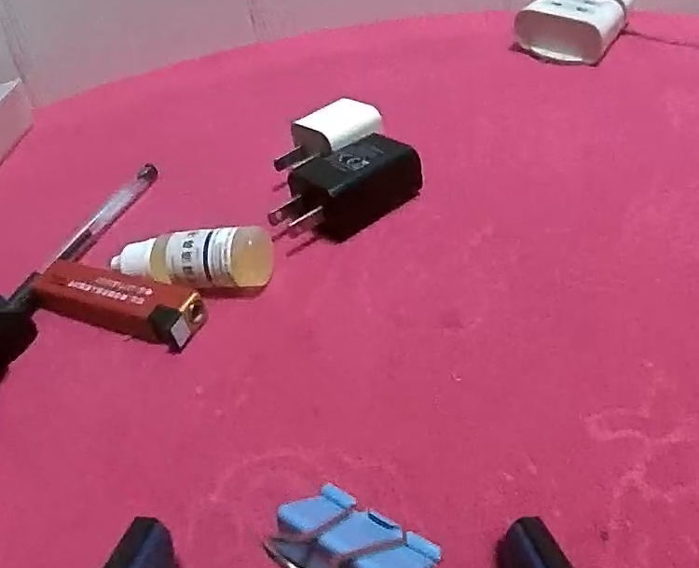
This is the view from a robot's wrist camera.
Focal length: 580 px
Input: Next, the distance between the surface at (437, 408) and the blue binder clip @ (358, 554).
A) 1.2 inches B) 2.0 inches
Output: B
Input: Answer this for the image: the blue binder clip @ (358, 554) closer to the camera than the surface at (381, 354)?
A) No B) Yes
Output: B
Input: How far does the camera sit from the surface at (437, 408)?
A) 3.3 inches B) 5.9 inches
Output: B
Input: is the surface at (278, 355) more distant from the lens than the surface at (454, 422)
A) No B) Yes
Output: B
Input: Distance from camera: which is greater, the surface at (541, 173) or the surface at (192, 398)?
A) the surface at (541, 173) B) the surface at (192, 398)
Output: A
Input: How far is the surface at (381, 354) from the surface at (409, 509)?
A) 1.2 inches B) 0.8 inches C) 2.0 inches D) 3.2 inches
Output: C
